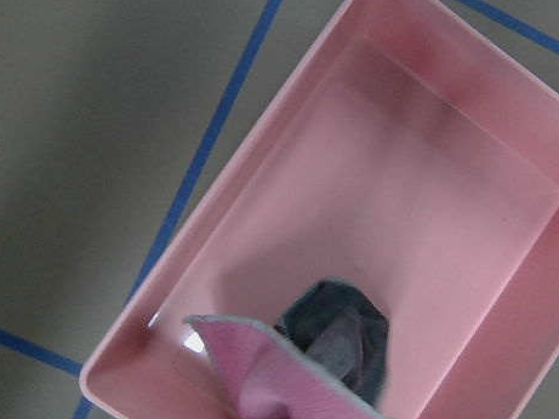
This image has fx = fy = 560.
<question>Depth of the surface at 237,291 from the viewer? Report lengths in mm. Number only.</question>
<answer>443</answer>
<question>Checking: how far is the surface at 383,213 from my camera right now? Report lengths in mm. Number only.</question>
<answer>449</answer>
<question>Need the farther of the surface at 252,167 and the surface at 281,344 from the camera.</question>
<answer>surface at 252,167</answer>
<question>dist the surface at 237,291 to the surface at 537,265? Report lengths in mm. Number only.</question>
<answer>239</answer>
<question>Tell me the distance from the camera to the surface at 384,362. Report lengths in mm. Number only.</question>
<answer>441</answer>
